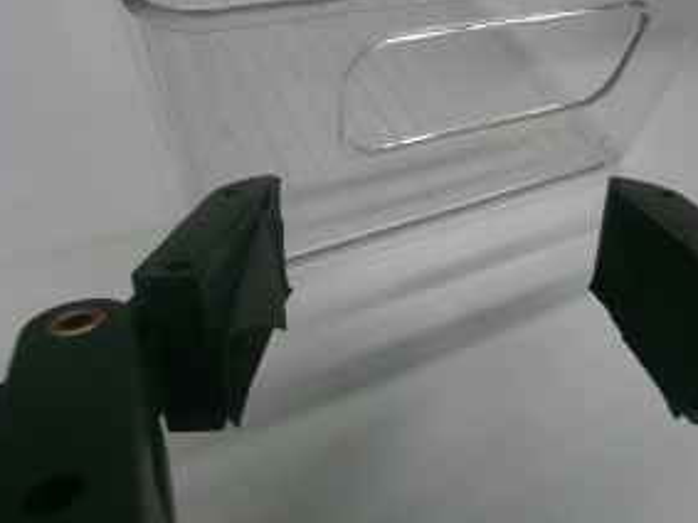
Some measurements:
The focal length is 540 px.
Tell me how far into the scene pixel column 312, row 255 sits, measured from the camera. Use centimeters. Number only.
16.1
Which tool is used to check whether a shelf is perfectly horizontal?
A spirit level
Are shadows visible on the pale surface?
Yes, shadows are visible on the pale surface.
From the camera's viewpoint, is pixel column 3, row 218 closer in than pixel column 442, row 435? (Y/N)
N.
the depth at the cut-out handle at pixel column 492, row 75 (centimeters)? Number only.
21.7
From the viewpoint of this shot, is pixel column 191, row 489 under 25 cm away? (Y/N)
Y.
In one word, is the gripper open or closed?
Open
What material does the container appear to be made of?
The container appears to be made of clear plastic.
